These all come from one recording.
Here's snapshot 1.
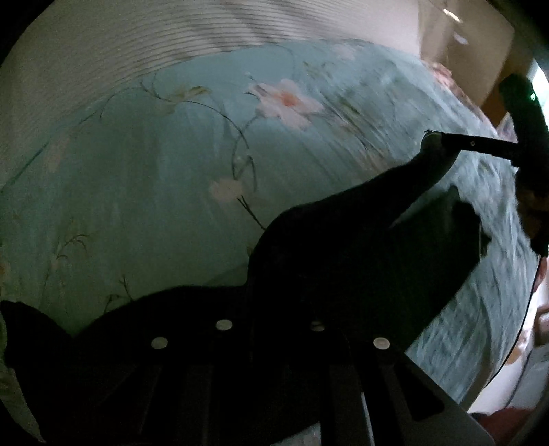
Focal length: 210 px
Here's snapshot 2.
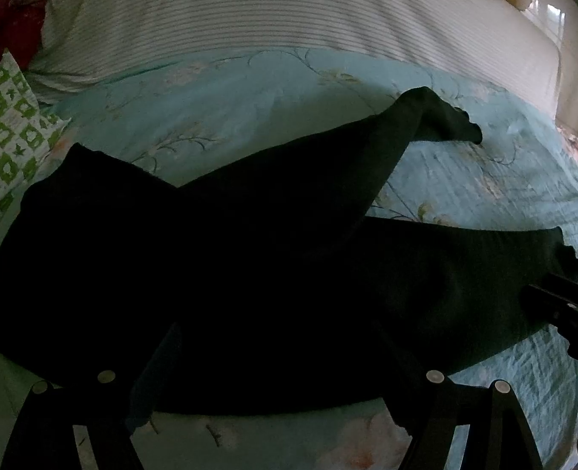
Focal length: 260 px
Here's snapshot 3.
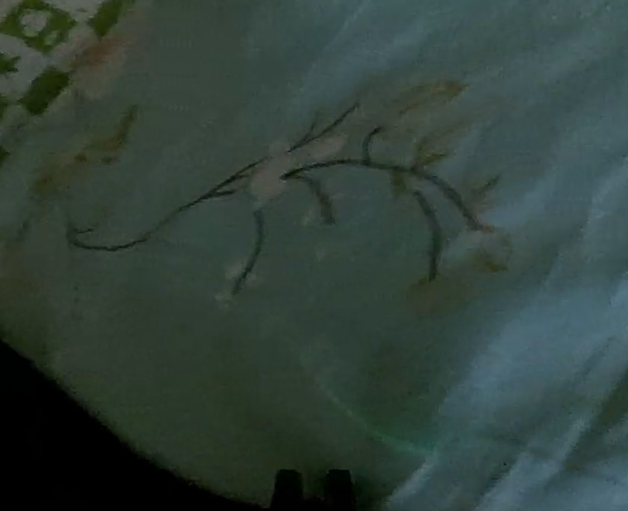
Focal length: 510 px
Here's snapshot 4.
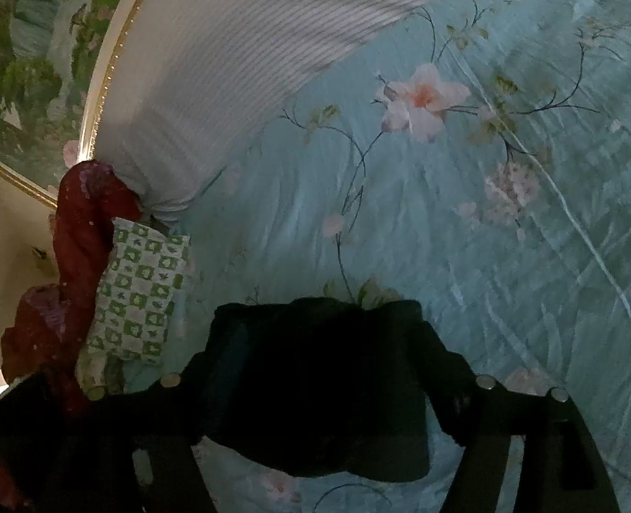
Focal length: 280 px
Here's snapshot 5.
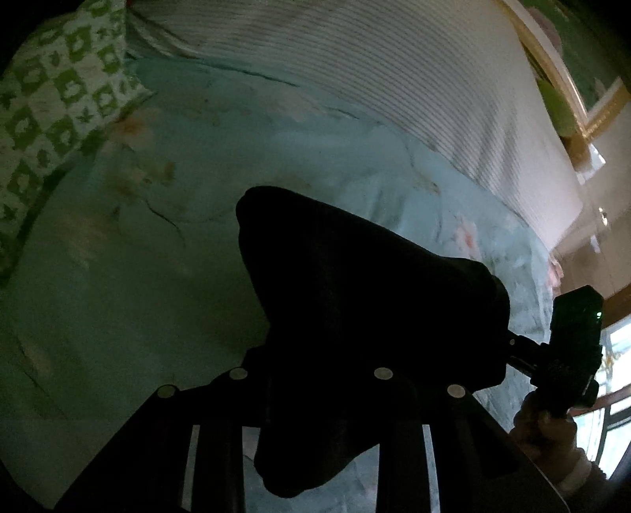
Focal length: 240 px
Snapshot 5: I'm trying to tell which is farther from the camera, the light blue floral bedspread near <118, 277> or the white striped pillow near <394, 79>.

the white striped pillow

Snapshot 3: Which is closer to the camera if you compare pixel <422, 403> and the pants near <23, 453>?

pixel <422, 403>

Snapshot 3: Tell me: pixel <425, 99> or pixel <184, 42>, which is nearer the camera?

pixel <425, 99>

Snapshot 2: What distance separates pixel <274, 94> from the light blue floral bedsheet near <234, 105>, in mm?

about 60 millimeters

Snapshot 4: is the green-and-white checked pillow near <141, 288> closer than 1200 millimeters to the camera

yep

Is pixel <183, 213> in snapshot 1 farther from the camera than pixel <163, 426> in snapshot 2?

yep

